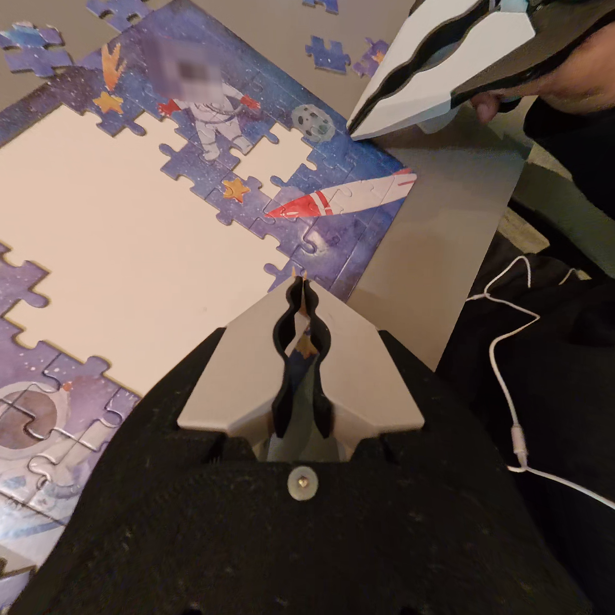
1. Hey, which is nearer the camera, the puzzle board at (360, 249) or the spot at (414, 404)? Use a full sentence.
From the camera's viewpoint, the closer of the puzzle board at (360, 249) and the spot at (414, 404) is the spot at (414, 404).
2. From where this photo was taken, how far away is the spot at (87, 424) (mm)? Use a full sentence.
The range from the camera to the spot at (87, 424) is 120 mm.
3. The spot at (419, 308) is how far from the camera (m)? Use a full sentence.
The z-distance from the camera to the spot at (419, 308) is 0.182 m.
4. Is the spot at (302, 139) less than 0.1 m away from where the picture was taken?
no
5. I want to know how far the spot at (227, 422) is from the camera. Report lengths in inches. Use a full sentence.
The spot at (227, 422) has a depth from the camera of 2.5 in.
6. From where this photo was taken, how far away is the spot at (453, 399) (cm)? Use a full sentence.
The spot at (453, 399) appears at a camera distance of 7.1 cm.
